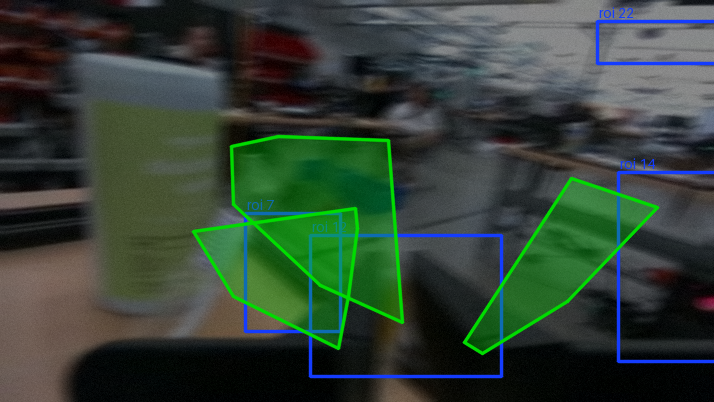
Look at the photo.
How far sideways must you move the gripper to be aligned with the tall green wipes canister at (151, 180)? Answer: Left 17.2 centimeters.
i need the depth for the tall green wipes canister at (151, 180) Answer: 27.9 centimeters.
